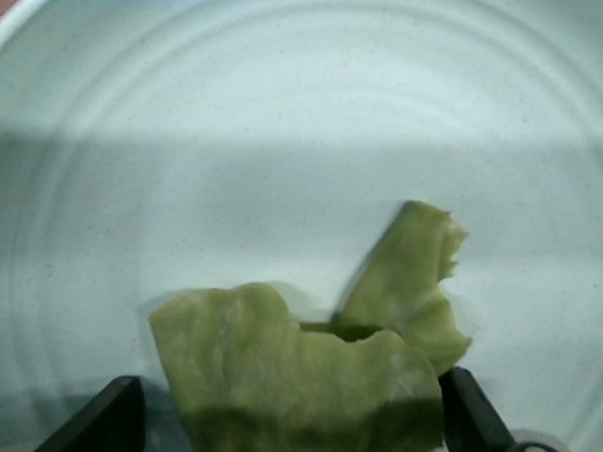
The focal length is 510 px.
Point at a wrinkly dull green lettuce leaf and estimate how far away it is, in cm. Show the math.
Location: (292, 413)
Opposite edges: (177, 406), (435, 374)
Size in the image = sqrt((435 - 177)^2 + (406 - 374)^2) = 260 px
Real size ≈ 6.4 cm
Distance = focal length * real size / size in the image = 510 * 6.4 / 260 = 12.6 cm
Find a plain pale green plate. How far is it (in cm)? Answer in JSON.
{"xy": [289, 56], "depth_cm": 12.0}
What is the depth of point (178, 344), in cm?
12.7
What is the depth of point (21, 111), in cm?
10.8
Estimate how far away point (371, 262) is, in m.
0.13
